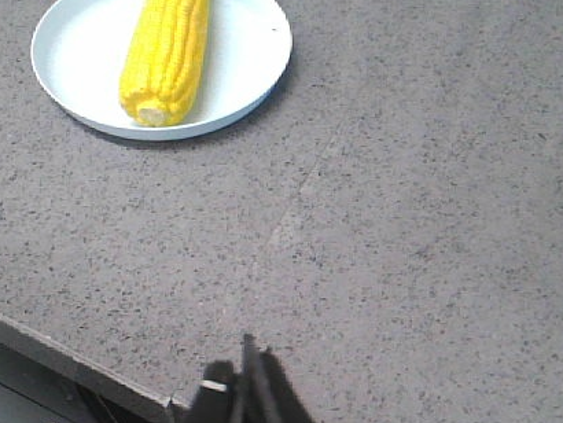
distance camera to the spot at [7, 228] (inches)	15.7
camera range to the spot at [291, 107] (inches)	18.7
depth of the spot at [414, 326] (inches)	14.7
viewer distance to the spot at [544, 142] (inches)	18.3
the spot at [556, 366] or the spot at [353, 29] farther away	spot at [353, 29]
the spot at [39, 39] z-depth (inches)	18.9
